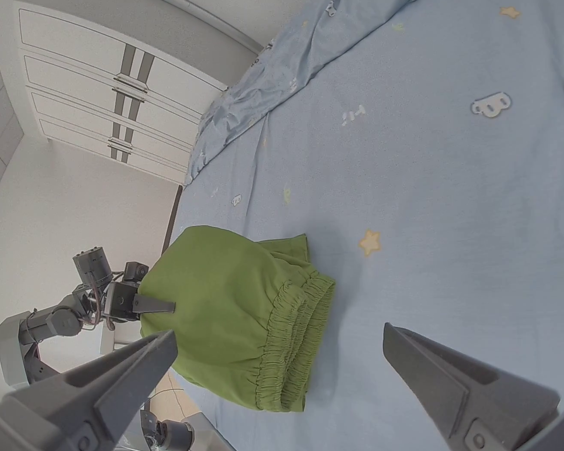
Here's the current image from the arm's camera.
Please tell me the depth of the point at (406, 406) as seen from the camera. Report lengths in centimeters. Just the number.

18

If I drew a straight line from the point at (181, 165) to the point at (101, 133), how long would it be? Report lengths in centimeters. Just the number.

82

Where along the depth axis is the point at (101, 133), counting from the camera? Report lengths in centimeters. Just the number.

154

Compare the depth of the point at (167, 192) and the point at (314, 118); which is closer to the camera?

point at (314, 118)

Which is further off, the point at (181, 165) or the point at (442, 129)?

point at (181, 165)

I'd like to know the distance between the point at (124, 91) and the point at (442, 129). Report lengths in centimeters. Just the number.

174

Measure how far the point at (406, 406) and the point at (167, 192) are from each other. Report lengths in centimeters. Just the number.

303

